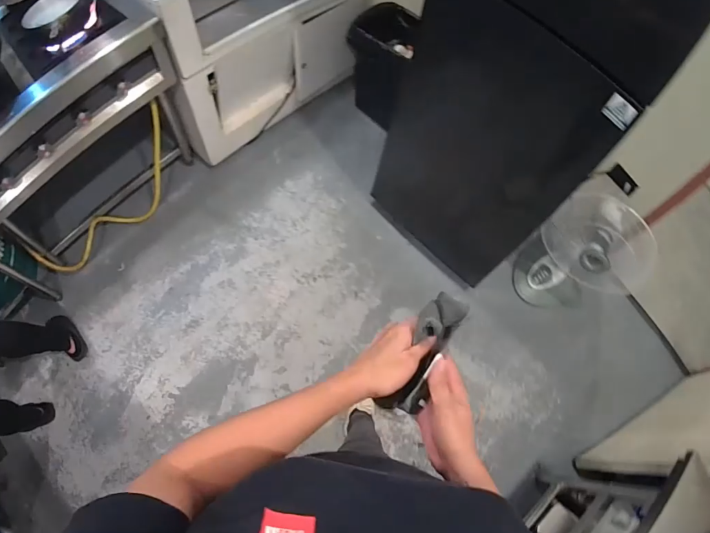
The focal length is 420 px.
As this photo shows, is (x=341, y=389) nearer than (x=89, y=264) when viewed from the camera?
Yes

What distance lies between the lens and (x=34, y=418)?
1.180 m

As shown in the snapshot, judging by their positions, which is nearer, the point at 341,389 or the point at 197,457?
the point at 197,457

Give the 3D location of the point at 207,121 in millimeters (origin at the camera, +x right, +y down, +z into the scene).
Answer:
(-513, -534, 1408)

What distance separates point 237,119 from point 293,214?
17.03 inches

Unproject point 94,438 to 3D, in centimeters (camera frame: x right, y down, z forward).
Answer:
(-91.1, 62.7, 121.7)

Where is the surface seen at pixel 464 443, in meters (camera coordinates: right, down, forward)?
(0.119, 0.177, 0.399)

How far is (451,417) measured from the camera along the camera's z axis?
1.335 feet

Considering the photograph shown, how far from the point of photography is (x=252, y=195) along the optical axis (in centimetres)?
163.7

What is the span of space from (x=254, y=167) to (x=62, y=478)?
1445mm

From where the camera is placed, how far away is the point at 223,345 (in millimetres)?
1403

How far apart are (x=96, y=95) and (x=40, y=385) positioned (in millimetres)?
1129

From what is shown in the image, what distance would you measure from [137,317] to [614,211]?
5.700 ft

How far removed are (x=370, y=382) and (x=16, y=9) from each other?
1.485 metres

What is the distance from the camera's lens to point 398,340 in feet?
1.446

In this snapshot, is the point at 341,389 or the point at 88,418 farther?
the point at 88,418

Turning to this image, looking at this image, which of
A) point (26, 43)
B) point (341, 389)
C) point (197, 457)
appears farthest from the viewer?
point (26, 43)

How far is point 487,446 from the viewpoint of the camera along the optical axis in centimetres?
138.0

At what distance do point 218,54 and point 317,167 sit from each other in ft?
2.152

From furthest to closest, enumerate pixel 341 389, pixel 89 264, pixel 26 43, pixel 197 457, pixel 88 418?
1. pixel 89 264
2. pixel 88 418
3. pixel 26 43
4. pixel 341 389
5. pixel 197 457

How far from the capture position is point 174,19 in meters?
0.923

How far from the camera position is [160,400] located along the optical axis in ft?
4.300

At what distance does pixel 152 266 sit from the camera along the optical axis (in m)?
1.485
